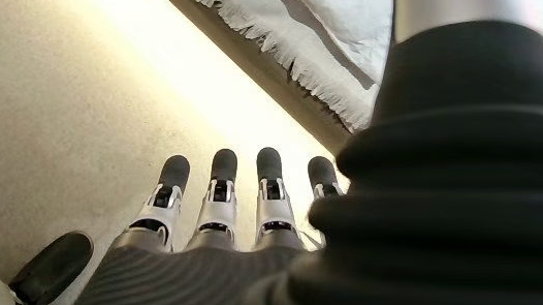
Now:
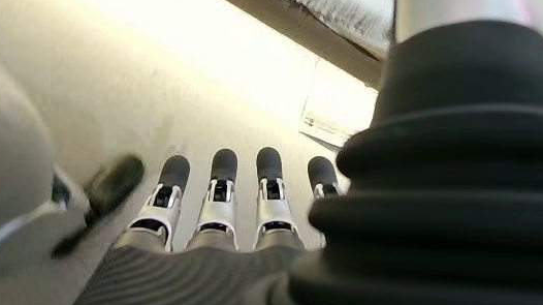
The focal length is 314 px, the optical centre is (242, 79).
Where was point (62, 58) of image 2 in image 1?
[92, 104]
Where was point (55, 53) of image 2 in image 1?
[87, 97]
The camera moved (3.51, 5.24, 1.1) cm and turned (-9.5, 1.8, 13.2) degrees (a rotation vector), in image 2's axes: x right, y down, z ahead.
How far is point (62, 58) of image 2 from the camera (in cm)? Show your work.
In image 1: (92, 104)
Lens distortion: small
Without the rotation = (92, 104) rotated by (9.5, -1.8, -13.2) degrees = (85, 87)
Shift in y = 87 - 58 = 29 px
Pixels from centre = 87 - 79 = 8 px
Depth = (focal length * move down - pixels from centre * move ahead) / shift = (314 * 5.24 - 8 * 1.1) / 29 = (1645.36 - 8.8) / 29 = 1636.56 / 29 = 56.4 cm
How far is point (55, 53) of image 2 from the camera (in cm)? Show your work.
In image 1: (87, 97)
Lens distortion: small
Without the rotation = (87, 97) rotated by (9.5, -1.8, -13.2) degrees = (78, 82)
Shift in y = 82 - 53 = 29 px
Pixels from centre = 82 - 79 = 3 px
Depth = (focal length * move down - pixels from centre * move ahead) / shift = (314 * 5.24 - 3 * 1.1) / 29 = (1645.36 - 3.3) / 29 = 1642.06 / 29 = 56.6 cm
